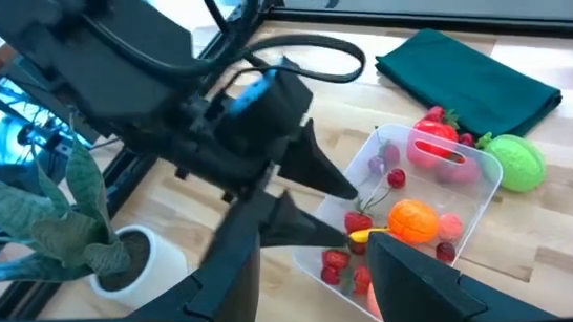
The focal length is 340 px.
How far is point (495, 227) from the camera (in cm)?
37.4
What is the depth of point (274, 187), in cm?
49.8
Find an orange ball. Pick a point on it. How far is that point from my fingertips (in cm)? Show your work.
Where the fingertips would meet: pixel (324, 247), depth ≈ 10.9 cm
Orange ball: pixel (414, 218), depth ≈ 35.9 cm
Forward = object depth - fingertip depth = 35.9 - 10.9 = 25.0 cm
Right of the fingertips ≈ 11.9 cm
Down from the fingertips ≈ 1.3 cm
Total distance = √(forward² + right² + down²) = √(25.0² + 11.9² + 1.3²) = 27.7 cm
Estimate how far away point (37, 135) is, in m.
1.874
